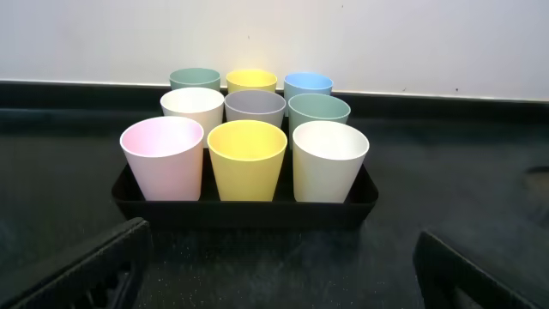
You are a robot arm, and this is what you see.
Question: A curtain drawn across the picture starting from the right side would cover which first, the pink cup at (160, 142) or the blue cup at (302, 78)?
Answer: the blue cup

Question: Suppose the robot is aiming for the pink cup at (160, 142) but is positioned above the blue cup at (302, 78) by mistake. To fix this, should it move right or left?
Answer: left

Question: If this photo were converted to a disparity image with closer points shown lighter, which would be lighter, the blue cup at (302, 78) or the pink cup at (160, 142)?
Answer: the pink cup

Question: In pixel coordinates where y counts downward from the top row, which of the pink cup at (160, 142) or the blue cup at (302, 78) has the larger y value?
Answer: the pink cup

